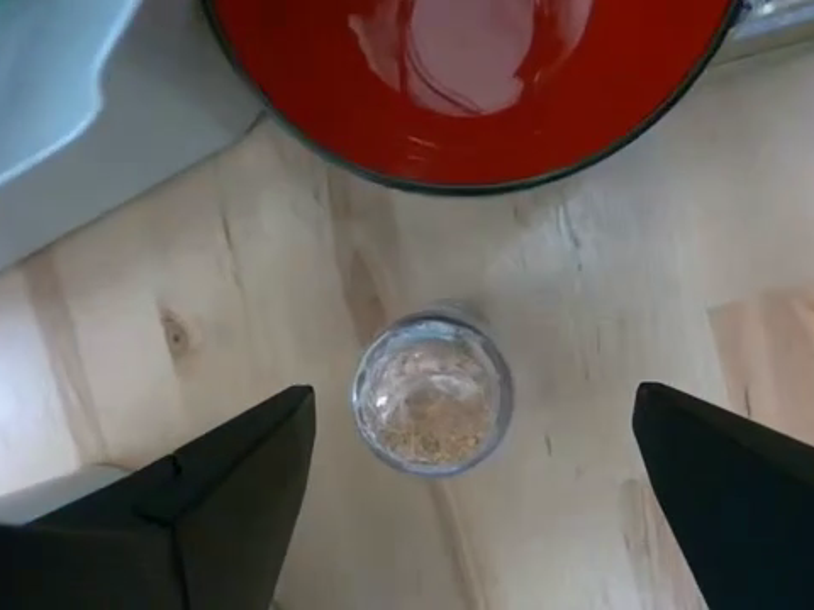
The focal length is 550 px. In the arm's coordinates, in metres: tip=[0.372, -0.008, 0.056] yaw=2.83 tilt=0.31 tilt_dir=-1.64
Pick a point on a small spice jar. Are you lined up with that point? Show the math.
Small spice jar: at (431, 392)
Going straight down, the gripper lands at: (477, 395)
Gap right in the image ≈ -0.010 m
Gap up in the image ≈ 0.001 m
Image right, in the arm's axes = (cos(yaw), sin(yaw)) = (cos(2.83), sin(2.83)) = (-0.952, 0.307)
Image up, in the arm's axes = (-sin(yaw), cos(yaw)) = (-0.307, -0.952)
Move = gap right * image right + gap up * image up = -0.010 * (-0.952, 0.307) + 0.001 * (-0.307, -0.952) = (0.009, -0.004) m
Goal = tip + move = (0.372, -0.008) + (0.009, -0.004) = (0.381, -0.012) m
Length of the move = sqrt(0.009^2 + (-0.004)^2) = 0.010 m
Lined up (within 0.02 m)? 0.010 < 0.02, so yes
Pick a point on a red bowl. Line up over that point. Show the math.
Red bowl: at (465, 95)
Going straight down, the gripper lands at: (477, 395)
Gap right in the image ≈ -0.003 m
Gap up in the image ≈ 0.075 m
Image right, in the arm's axes = (cos(yaw), sin(yaw)) = (cos(2.83), sin(2.83)) = (-0.952, 0.307)
Image up, in the arm's axes = (-sin(yaw), cos(yaw)) = (-0.307, -0.952)
Move = gap right * image right + gap up * image up = -0.003 * (-0.952, 0.307) + 0.075 * (-0.307, -0.952) = (-0.020, -0.072) m
Goal = tip + move = (0.372, -0.008) + (-0.020, -0.072) = (0.352, -0.080) m
Length of the move = sqrt((-0.020)^2 + (-0.072)^2) = 0.075 m
Lined up before the move (within 0.02 m)? 0.075 >= 0.02, so no
